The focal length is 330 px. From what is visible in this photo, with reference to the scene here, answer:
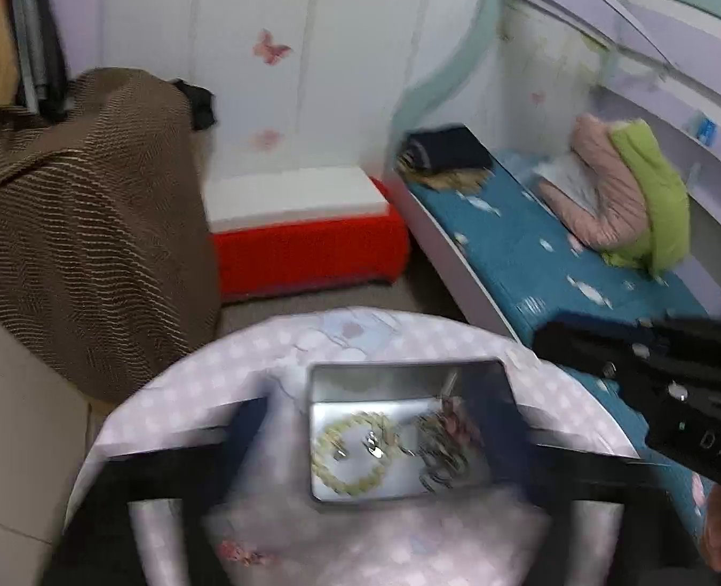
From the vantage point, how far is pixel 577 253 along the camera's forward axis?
3.248 feet

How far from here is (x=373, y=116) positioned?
3.781 ft

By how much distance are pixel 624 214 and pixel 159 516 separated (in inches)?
53.83

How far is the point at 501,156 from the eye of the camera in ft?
4.581

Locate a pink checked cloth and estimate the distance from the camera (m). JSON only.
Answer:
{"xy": [377, 560], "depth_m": 0.177}

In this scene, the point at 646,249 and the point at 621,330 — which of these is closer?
the point at 621,330

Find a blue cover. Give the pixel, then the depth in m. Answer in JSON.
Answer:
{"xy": [537, 256], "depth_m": 0.936}

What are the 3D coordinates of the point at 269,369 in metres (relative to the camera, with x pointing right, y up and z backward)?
(-0.082, -0.068, -0.281)

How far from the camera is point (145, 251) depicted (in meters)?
0.472

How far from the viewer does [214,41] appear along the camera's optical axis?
761mm

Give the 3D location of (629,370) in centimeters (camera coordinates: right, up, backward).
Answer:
(9.2, -2.7, -8.3)

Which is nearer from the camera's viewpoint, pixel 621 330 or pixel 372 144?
pixel 621 330

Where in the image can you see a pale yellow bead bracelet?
(347, 451)

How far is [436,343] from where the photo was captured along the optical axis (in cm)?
32.0

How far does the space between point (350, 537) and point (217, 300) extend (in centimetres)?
89.2

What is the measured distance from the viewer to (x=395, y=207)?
129.7 cm

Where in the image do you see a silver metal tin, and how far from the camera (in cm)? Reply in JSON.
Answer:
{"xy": [323, 379], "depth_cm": 22.7}

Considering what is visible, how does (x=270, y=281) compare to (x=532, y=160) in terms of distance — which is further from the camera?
(x=532, y=160)

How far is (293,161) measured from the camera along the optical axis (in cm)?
120.4

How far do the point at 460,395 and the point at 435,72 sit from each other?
1.257 metres

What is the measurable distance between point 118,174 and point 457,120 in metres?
1.292

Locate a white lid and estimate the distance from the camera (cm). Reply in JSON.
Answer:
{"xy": [296, 195], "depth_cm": 108.2}
